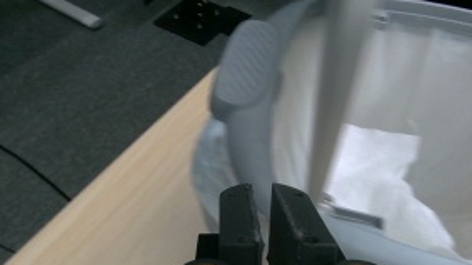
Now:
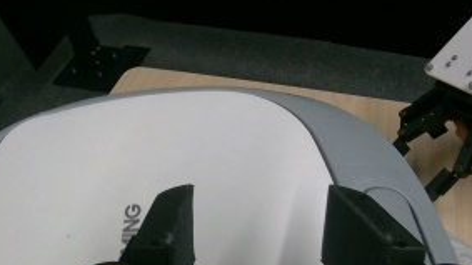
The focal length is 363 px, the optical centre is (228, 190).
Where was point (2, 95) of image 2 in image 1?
[105, 21]
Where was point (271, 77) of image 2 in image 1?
hidden
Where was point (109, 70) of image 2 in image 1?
[208, 26]
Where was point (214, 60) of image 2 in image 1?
hidden
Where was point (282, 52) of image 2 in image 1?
hidden
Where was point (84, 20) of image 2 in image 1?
out of view
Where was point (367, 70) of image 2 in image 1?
hidden
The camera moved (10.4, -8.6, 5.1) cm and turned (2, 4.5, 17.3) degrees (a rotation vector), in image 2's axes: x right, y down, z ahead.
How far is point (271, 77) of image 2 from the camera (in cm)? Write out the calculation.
Match in image 1: hidden, so can't triangulate
Depth by eye ~ 157.3 cm
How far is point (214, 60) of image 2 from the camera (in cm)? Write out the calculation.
Match in image 1: hidden, so can't triangulate
Depth by eye ~ 167.3 cm
